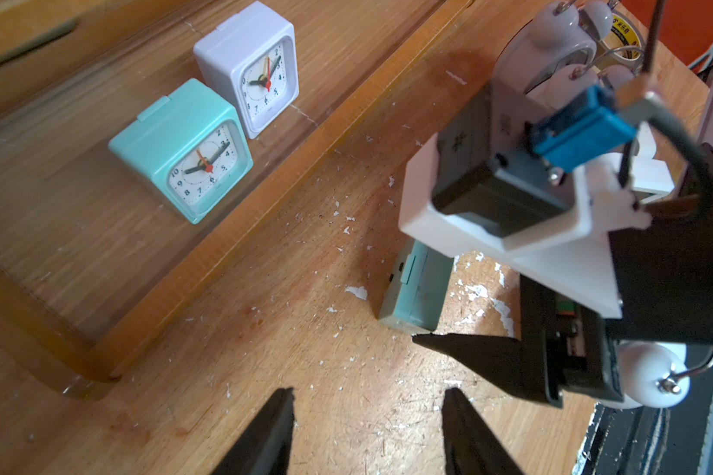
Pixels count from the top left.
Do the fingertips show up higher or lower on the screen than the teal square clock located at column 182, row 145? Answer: lower
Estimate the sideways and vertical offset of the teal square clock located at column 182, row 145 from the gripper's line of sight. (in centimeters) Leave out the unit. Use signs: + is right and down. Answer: (-9.6, -5.8)
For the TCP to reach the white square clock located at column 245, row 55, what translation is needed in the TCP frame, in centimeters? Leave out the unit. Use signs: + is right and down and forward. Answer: (-7.3, -10.0, 14.5)
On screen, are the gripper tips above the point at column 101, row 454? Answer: yes
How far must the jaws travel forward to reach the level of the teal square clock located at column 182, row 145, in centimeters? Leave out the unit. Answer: 9.6
